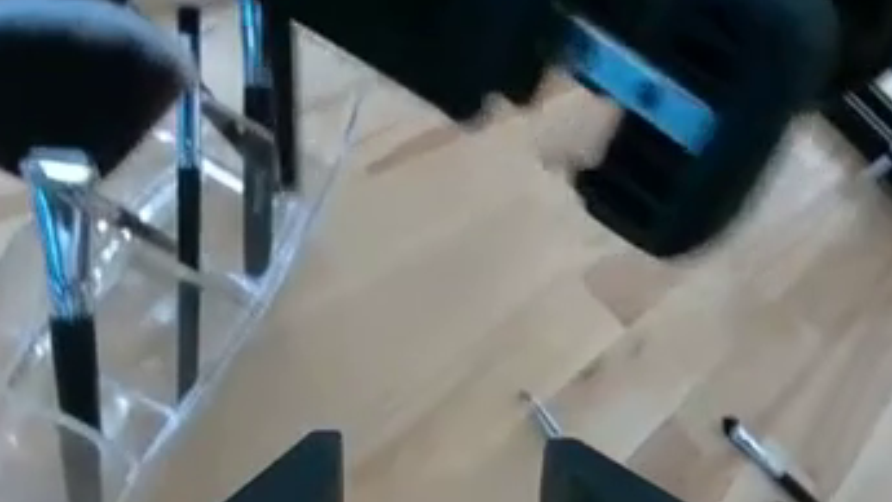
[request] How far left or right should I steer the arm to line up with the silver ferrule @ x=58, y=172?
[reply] 9.3 cm to the left
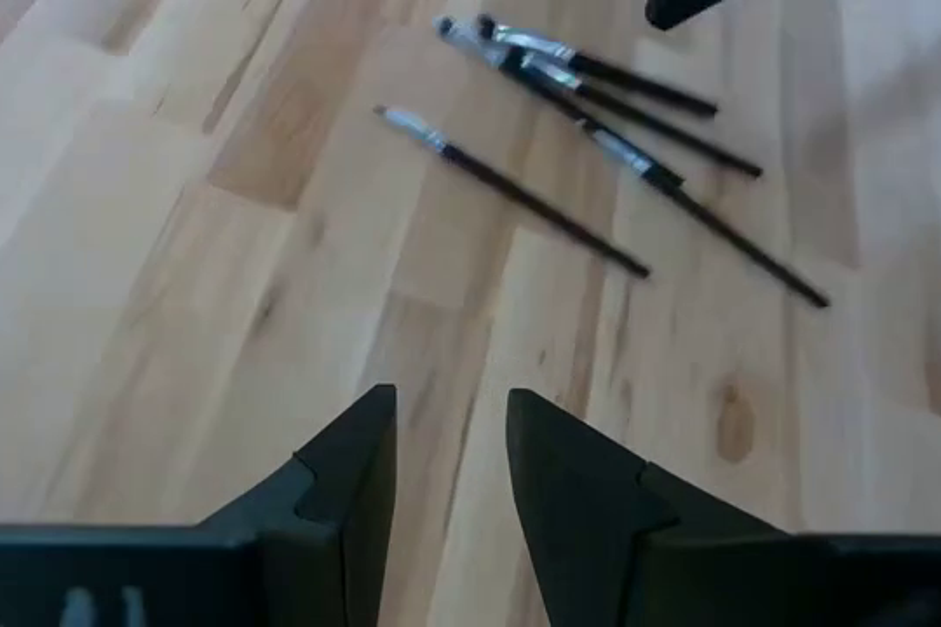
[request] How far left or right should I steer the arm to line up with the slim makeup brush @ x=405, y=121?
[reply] 1.4 cm to the left
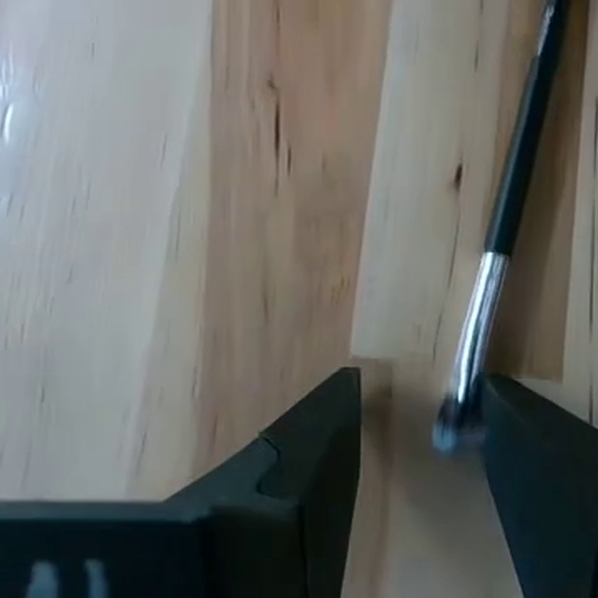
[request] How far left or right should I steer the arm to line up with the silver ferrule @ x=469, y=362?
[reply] 0.7 cm to the right
